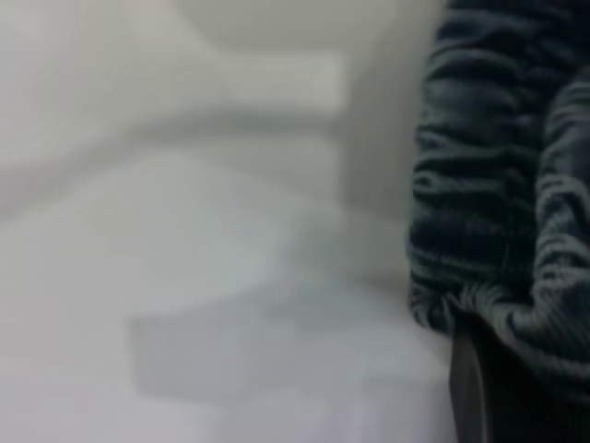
Operator: How much distance separates the camera from the point at <459, 415>? Tell me briefly.
Robot: 12.2 cm from the camera.
Operator: What is the distance between the point at <459, 415> and the point at <473, 424>, measured point to point? Tell me briefly.
Robot: ~1.3 cm
Operator: How far apart, point to point, are the point at <535, 396> and the point at <511, 354>? Answer in a sentence.
Robot: My estimate is 1.3 cm.
Operator: How far back from the point at <511, 354> is the point at <312, 124> along the optical axis? Tell me briefly.
Robot: By about 2.2 cm.
Operator: Tell me how far into the scene the point at <473, 424> sits, measured from the camera. Tell me briefly.
Robot: Approximately 11.0 cm.
Operator: Give the depth of the point at <474, 416> relative to the camera. Tell me briefly.
Robot: Roughly 10.8 cm.
Operator: Not the pixel distance, the real one: how far is the point at <474, 416> from the point at <484, 371>? Tell me briefly.
Robot: Just about 1.2 cm.
Operator: If I'm looking through this camera, how far away is the point at <535, 396>? Tell me briefly.
Robot: Depth: 9.5 cm.
